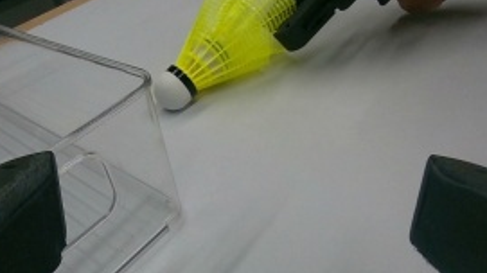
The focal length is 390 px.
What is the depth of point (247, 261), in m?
0.17
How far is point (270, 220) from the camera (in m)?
0.19
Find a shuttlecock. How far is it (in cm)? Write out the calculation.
Location: (230, 47)
Edge pixels: (201, 6), (253, 71)
Size in the image = √((253 - 201)² + (71 - 6)²) = 83 px
Real size ≈ 5.8 cm
Depth = focal length × real size / size in the image = 390 × 5.8 / 83 = 27.3 cm
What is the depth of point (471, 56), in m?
0.27
